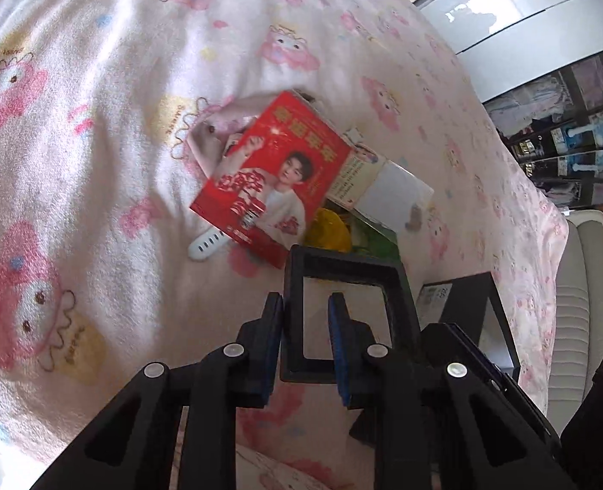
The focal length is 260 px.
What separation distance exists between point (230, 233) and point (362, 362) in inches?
5.50

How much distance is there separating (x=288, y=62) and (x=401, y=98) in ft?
0.74

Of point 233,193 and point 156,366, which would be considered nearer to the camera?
point 156,366

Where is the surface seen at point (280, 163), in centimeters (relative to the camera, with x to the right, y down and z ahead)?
(-1.7, -6.5, 20.2)

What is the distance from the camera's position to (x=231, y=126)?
0.19 metres

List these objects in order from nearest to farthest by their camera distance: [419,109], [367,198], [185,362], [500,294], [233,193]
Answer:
1. [185,362]
2. [233,193]
3. [367,198]
4. [419,109]
5. [500,294]

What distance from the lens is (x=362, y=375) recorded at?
72 millimetres

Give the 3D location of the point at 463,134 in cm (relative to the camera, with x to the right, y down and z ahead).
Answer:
(40.1, -26.8, 52.1)

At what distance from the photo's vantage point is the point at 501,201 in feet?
2.19

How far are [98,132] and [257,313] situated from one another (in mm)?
184

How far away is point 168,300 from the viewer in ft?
0.53

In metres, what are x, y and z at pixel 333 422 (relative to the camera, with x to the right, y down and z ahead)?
(0.031, 0.177, 0.217)

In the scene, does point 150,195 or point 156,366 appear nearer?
point 156,366

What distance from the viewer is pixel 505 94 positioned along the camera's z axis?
1172 millimetres

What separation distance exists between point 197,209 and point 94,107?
0.12 metres

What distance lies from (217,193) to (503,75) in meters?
1.97

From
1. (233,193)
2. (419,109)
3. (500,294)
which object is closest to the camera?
(233,193)

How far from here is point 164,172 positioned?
0.17 metres

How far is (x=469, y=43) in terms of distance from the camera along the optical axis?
1055 millimetres

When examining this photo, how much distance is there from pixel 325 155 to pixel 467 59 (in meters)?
1.82

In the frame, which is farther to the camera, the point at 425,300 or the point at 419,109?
the point at 419,109

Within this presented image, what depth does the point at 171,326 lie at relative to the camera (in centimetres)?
15.7

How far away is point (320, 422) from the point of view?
0.687ft
